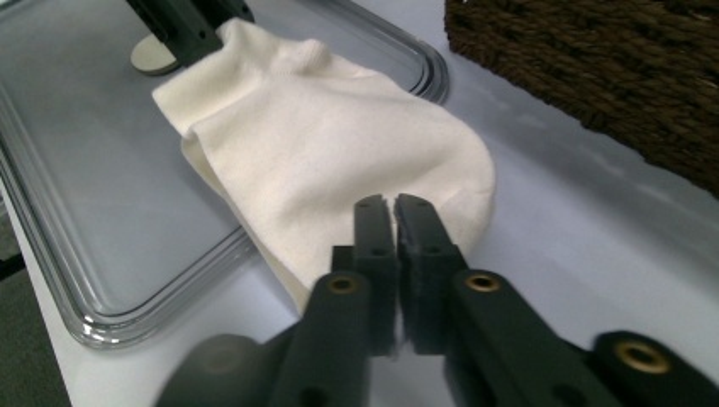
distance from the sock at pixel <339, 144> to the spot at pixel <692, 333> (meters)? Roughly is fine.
about 0.13 metres
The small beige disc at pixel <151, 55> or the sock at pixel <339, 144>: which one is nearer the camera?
the sock
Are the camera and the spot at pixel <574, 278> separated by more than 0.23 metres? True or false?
false
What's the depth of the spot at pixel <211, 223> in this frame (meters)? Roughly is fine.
about 0.16 metres
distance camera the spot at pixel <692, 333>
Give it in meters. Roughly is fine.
about 0.12 metres
